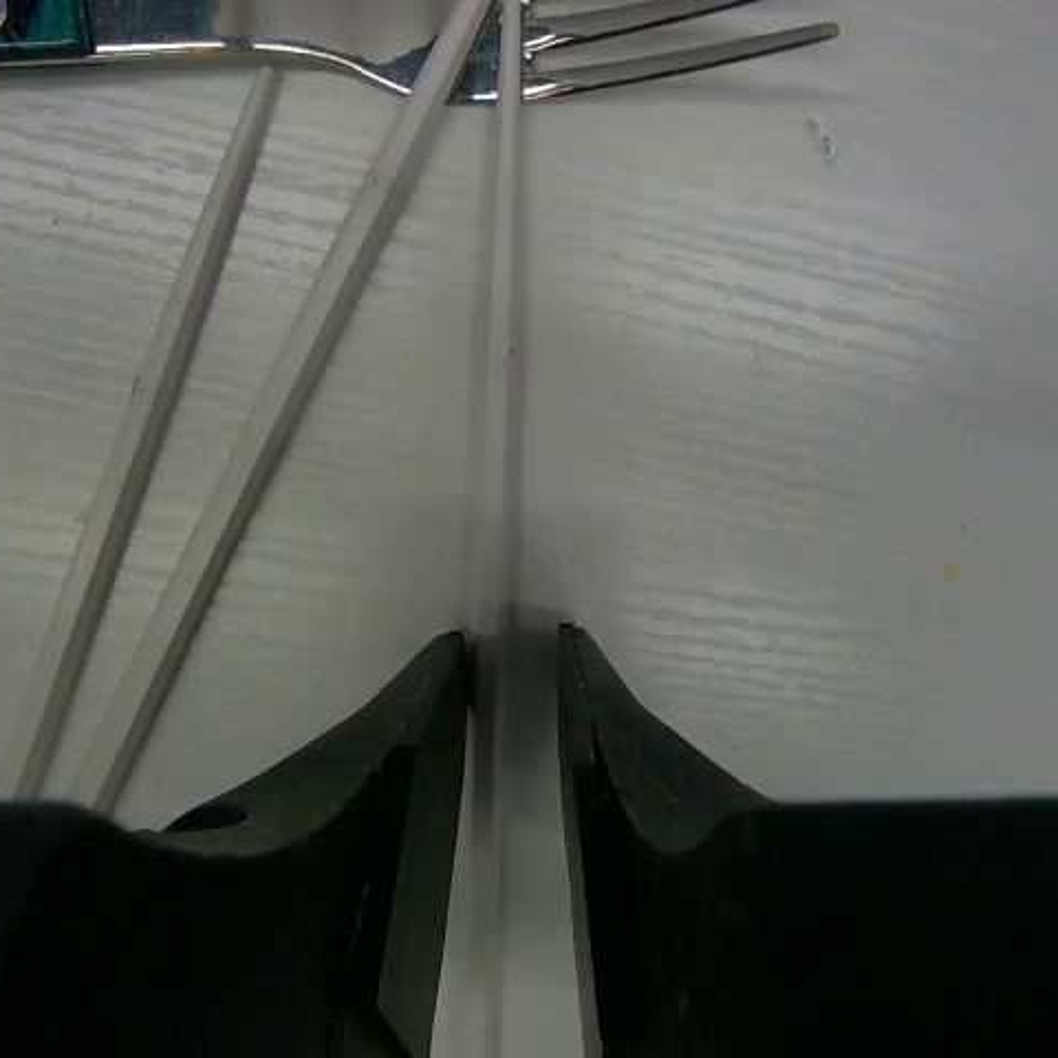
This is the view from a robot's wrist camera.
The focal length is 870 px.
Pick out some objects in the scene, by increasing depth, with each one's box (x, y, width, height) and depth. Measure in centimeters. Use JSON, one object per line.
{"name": "white chopstick", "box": [73, 0, 416, 811], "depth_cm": 15.0}
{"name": "white chopstick", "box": [439, 0, 86, 1056], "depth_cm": 16.7}

